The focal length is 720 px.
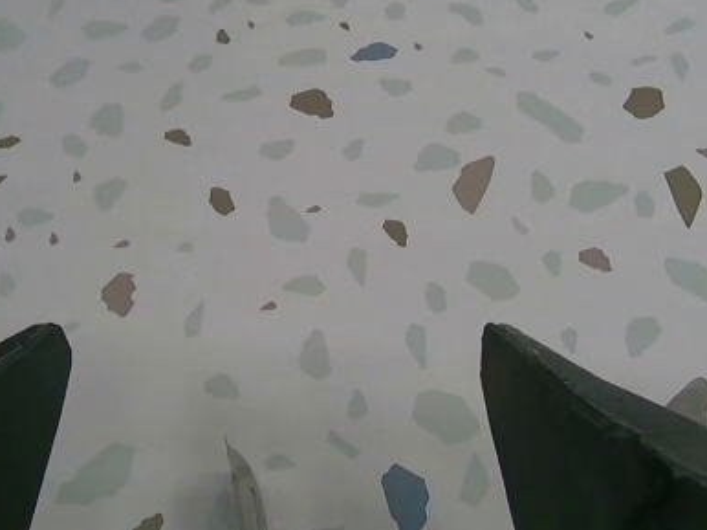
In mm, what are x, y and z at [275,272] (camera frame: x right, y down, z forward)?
(-27, 2, 245)

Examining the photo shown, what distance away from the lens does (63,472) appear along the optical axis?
210 millimetres

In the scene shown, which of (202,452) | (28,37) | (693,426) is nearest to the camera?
(693,426)

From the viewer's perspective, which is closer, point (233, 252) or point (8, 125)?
point (233, 252)

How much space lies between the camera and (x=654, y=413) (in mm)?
101

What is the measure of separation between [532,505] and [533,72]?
0.212m

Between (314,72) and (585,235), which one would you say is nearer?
(585,235)

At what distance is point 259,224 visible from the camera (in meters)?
0.255

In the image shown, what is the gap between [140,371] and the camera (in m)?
0.226

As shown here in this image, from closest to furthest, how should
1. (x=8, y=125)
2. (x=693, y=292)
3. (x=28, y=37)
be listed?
1. (x=693, y=292)
2. (x=8, y=125)
3. (x=28, y=37)

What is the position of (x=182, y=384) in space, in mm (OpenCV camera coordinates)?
(-54, 37, 224)

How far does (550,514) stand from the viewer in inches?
4.52

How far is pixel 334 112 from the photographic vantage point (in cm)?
28.3

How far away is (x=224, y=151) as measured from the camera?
274mm

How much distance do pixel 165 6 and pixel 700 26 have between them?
0.774 feet

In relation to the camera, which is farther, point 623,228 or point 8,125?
point 8,125

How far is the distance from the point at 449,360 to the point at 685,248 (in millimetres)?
92

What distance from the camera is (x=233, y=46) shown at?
12.01 inches

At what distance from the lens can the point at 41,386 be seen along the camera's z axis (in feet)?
0.431

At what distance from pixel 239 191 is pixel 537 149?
11.3 cm

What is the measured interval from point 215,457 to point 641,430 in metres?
0.145

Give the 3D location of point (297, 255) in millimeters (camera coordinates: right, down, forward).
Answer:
(-20, -3, 248)

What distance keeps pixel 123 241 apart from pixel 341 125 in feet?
0.310
